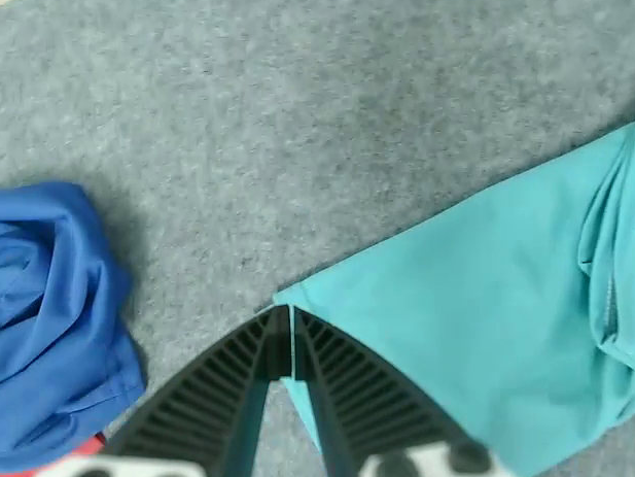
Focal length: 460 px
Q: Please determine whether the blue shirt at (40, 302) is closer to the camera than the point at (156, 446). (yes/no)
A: No
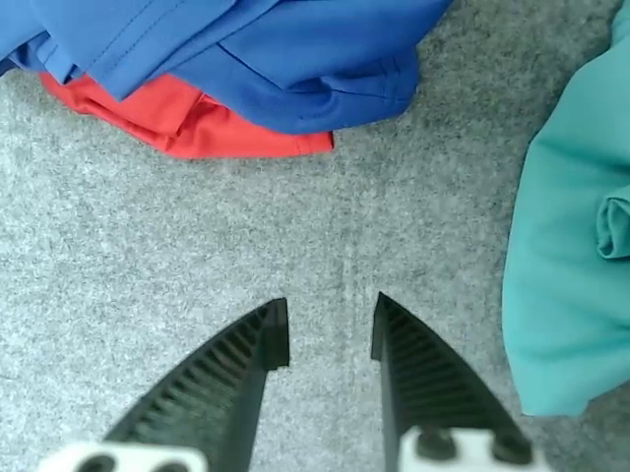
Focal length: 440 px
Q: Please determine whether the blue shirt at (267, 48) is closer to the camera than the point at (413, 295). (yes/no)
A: Yes
